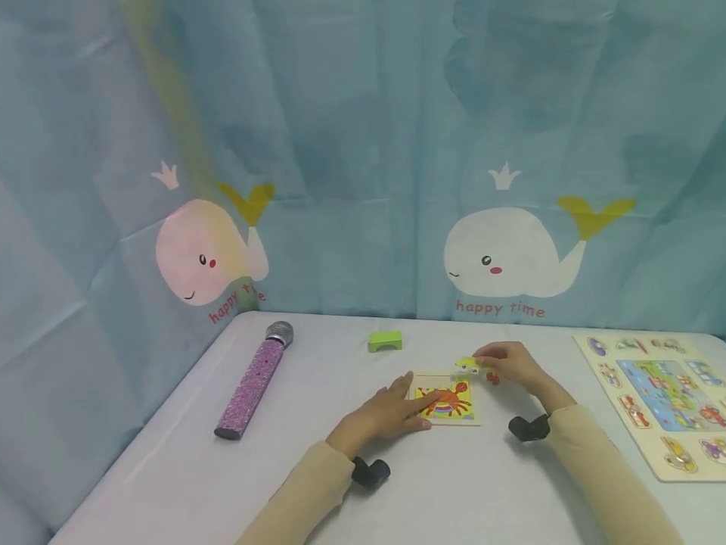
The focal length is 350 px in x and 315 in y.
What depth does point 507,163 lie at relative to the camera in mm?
530

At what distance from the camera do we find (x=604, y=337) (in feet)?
2.105

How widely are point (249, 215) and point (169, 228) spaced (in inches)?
4.90

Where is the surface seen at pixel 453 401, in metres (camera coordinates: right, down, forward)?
(0.145, 0.230, 0.548)

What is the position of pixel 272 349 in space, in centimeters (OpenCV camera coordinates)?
(-15.6, 15.1, 64.7)

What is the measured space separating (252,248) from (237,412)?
32.8 centimetres

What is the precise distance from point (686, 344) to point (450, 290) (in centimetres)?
48.2

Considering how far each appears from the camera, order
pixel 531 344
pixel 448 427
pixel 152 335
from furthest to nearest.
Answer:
pixel 531 344
pixel 152 335
pixel 448 427

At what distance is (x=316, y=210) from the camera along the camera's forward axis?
0.639 m

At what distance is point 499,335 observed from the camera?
2.234 ft

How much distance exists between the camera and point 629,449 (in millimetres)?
448

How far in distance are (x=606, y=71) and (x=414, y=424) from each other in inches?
23.53

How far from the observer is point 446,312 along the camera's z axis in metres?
0.730

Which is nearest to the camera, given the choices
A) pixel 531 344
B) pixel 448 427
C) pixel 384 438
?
pixel 384 438

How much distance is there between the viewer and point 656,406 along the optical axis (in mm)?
499

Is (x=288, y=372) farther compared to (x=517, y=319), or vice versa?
(x=517, y=319)

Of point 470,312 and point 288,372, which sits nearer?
point 288,372

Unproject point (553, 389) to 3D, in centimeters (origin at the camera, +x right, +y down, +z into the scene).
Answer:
(25.3, 17.3, 43.9)

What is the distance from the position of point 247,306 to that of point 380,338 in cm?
33.3

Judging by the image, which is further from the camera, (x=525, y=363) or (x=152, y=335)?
(x=152, y=335)

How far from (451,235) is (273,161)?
0.331 metres

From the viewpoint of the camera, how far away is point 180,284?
2.132 ft

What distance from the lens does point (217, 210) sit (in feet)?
2.358
